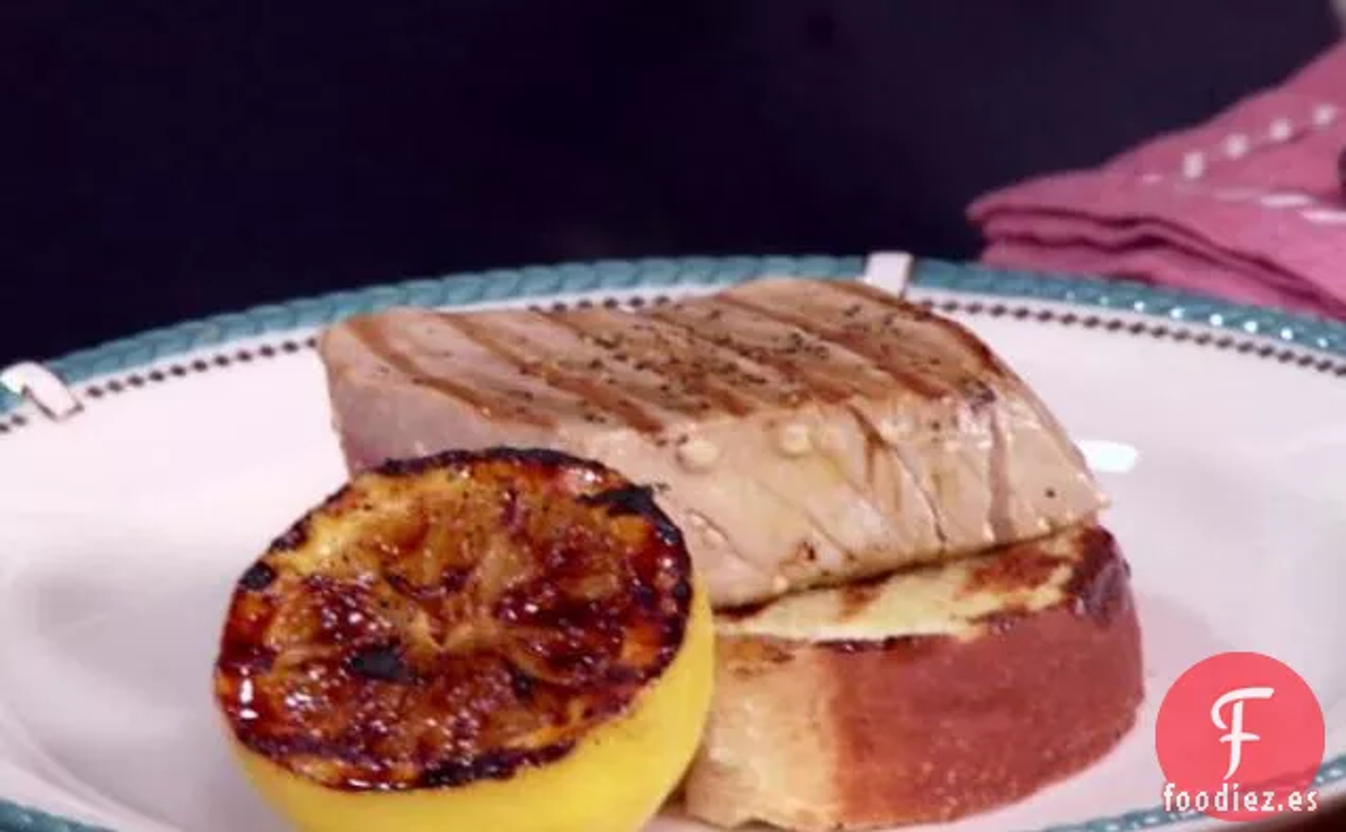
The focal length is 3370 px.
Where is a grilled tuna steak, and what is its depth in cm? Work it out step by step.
Location: (739, 420)
Opposite edges: (320, 350), (1095, 483)
Apparent span = sqrt((1095 - 320)^2 + (483 - 350)^2) = 786 px
Actual span: about 11.0 cm
Depth = focal length * actual span / apparent span = 3370 * 11.0 / 786 = 47.2 cm
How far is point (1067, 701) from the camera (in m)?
0.467
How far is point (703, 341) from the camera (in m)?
0.497
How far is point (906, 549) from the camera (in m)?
0.469
